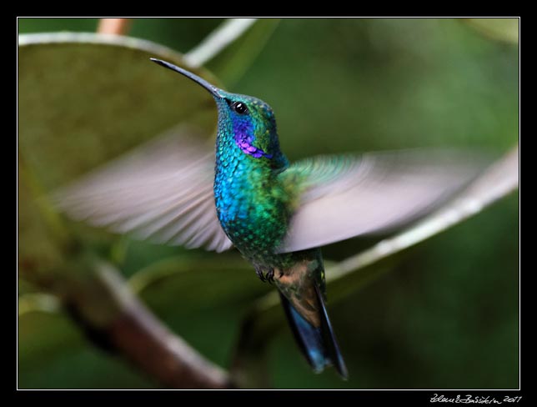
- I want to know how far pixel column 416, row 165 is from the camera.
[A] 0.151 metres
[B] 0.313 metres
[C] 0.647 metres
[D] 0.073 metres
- [B]
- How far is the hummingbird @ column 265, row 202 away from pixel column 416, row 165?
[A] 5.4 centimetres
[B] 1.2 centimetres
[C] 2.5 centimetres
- [A]
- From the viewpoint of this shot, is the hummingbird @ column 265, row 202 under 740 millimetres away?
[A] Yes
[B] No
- [A]
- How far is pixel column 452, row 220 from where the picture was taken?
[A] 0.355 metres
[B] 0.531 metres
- [A]
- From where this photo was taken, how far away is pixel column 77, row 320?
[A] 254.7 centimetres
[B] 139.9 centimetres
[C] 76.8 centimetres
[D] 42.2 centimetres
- [D]
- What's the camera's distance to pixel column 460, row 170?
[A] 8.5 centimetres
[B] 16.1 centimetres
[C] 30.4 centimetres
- [C]
